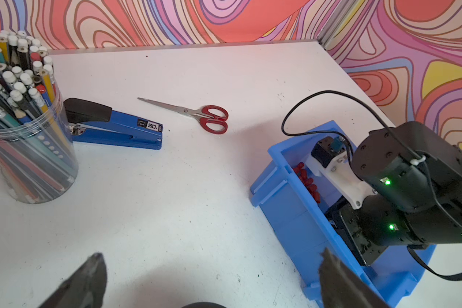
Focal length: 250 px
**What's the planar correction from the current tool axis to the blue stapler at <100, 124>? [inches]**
left 6 inches, down 3 inches

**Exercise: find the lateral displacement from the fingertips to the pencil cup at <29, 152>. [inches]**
left 7 inches

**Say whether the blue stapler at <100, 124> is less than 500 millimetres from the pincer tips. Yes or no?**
yes

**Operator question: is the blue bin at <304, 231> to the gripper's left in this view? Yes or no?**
no

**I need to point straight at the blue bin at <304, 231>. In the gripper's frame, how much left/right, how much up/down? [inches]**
right 5 inches, down 7 inches

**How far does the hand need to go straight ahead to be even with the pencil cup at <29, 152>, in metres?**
about 0.15 metres

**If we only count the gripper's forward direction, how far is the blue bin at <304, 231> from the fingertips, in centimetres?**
about 18 centimetres

